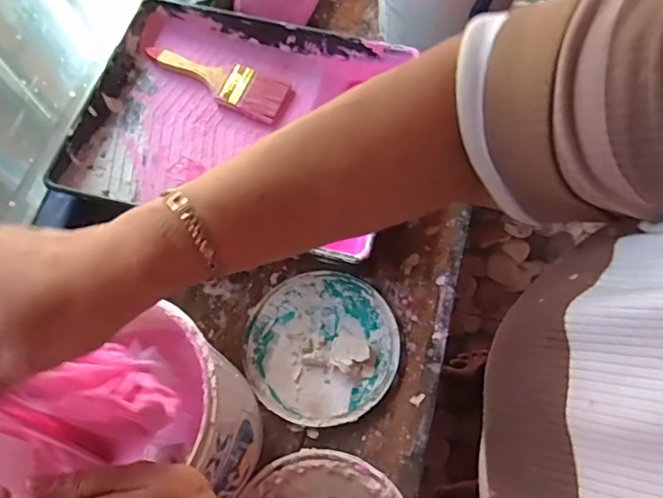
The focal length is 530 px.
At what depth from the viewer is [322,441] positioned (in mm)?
503

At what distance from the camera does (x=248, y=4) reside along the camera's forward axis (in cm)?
69.5

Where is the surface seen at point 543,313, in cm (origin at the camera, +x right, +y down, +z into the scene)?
(10.9, 3.3, 26.9)

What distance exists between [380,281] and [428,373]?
0.355 feet

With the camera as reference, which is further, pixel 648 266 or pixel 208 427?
pixel 208 427

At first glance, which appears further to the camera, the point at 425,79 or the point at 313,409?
the point at 313,409

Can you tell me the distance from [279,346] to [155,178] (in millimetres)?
228

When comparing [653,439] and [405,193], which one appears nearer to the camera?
[653,439]

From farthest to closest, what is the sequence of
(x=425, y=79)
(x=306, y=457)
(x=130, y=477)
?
(x=306, y=457) > (x=130, y=477) > (x=425, y=79)

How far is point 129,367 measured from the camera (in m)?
0.36

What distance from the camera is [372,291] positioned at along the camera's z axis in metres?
0.56

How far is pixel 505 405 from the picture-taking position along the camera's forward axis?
0.28 m

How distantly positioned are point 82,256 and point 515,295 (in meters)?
1.18

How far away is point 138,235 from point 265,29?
1.469 ft

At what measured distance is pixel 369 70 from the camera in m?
0.63

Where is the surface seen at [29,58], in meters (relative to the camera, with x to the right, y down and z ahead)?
(-0.510, -0.322, 0.906)

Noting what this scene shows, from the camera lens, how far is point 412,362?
532 millimetres

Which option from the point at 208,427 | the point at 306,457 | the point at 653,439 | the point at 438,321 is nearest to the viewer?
the point at 653,439

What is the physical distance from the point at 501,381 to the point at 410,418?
9.46 inches

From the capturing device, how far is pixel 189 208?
0.854 ft

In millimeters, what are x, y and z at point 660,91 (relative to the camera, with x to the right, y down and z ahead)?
(121, -58, 191)

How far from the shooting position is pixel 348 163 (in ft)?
0.90

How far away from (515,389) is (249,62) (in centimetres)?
50.9
